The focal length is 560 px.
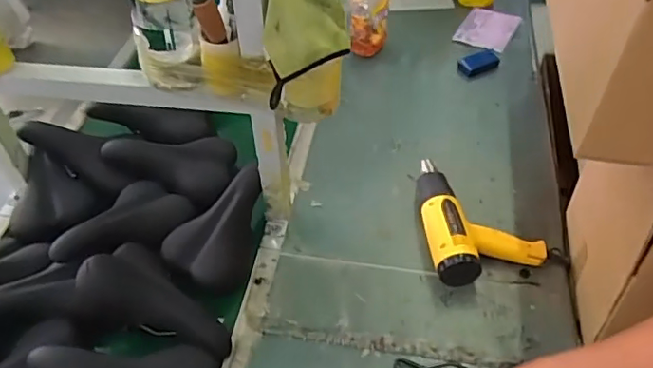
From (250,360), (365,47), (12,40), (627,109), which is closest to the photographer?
(627,109)

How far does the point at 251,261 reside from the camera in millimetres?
986

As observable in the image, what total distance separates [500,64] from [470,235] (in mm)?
573

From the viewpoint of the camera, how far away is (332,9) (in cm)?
74.4

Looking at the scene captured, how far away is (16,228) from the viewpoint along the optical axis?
41.06 inches

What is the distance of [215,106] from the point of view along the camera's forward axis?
2.842ft

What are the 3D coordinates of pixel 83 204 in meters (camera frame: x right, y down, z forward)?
(-0.476, 0.041, 1.072)

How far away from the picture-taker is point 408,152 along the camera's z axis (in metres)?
1.17

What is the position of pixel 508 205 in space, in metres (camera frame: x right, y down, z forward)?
(0.328, 0.040, 1.026)

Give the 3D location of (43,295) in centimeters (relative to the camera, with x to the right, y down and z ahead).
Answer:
(-45.8, 17.9, 88.3)

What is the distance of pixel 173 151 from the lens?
3.447ft

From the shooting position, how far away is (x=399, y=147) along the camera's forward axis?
117.6cm

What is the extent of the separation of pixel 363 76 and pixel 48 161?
0.70 metres

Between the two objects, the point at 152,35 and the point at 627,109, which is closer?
the point at 627,109

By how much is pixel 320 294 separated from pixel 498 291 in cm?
29.4

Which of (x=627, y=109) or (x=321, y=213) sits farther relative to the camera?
(x=321, y=213)

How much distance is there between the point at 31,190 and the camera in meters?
1.05

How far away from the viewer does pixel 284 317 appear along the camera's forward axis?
0.91m

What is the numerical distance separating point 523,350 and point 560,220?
32.1 centimetres

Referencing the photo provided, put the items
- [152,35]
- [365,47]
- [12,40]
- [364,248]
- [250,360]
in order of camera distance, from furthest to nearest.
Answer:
[12,40], [365,47], [364,248], [250,360], [152,35]

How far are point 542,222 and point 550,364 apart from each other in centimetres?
65.0

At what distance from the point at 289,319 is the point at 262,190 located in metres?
0.23
